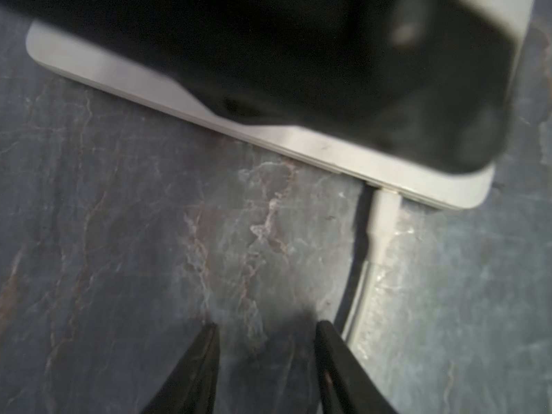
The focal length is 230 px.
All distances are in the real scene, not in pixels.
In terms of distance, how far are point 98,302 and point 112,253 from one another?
0.070 ft

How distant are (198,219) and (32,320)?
87 mm

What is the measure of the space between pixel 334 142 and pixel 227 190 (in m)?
0.051

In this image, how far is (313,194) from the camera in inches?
4.28

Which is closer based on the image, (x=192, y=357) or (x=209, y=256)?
(x=192, y=357)

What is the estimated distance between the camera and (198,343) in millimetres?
81

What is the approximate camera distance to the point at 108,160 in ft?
0.356

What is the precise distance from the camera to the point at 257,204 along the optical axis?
10.8cm

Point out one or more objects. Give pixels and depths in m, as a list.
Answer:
- charger plug (384, 211): 0.101 m

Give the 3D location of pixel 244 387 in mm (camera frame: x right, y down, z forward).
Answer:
(-14, 72, 99)

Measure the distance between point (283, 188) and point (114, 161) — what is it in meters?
0.083

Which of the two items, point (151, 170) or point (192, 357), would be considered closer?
point (192, 357)

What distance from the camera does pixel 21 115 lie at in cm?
11.0

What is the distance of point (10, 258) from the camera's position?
0.337 ft

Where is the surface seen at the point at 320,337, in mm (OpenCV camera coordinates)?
(16, 44, 86)

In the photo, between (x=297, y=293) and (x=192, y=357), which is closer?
(x=192, y=357)

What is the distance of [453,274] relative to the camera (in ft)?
0.348

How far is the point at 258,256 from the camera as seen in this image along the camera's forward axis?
4.14 inches
